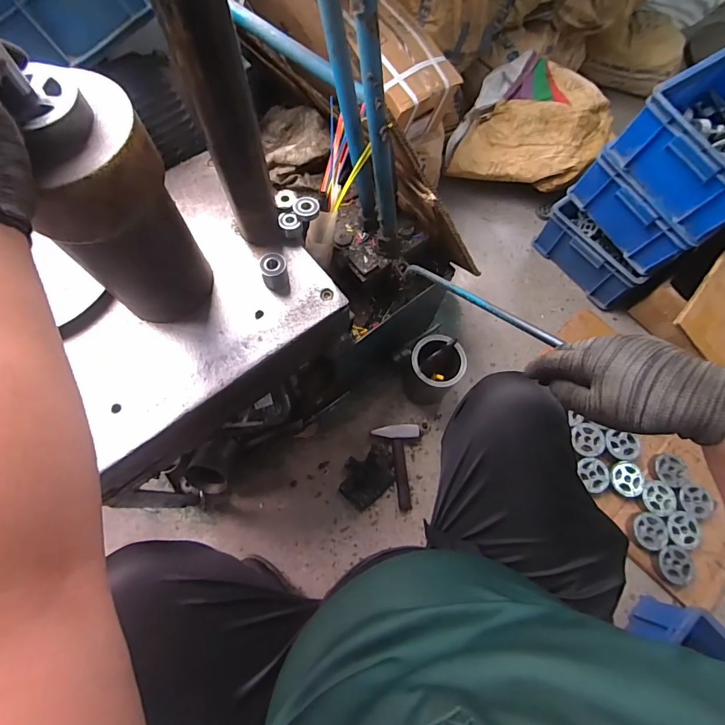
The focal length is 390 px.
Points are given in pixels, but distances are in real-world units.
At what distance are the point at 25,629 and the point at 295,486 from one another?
74.4cm

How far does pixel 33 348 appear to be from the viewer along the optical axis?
0.840 ft

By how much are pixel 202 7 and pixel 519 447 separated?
55.3 cm

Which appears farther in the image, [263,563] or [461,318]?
[461,318]

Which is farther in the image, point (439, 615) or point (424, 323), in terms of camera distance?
point (424, 323)

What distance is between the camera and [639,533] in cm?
89.7

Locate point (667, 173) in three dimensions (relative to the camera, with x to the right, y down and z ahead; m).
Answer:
(0.631, -0.390, 0.809)

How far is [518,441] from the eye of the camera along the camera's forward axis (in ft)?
1.628

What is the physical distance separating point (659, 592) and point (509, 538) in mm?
682

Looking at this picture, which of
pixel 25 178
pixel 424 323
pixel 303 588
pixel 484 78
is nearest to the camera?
pixel 25 178

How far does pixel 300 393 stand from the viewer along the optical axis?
94.3 cm

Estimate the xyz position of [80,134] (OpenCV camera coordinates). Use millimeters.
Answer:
(-252, -204, 350)

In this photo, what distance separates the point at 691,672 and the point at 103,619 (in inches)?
14.02

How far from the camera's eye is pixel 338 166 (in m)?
0.615

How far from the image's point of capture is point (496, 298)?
1.157 m

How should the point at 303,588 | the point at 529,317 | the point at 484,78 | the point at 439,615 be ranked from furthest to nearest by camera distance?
1. the point at 484,78
2. the point at 529,317
3. the point at 303,588
4. the point at 439,615

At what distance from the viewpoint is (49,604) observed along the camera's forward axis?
8.20 inches

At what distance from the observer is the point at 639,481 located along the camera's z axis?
92.0 centimetres

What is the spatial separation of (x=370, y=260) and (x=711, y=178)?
0.671 meters

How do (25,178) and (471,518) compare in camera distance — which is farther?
(471,518)

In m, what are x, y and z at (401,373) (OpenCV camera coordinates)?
(0.100, 0.029, 0.995)

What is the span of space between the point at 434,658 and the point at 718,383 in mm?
307

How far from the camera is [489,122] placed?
120.1 cm
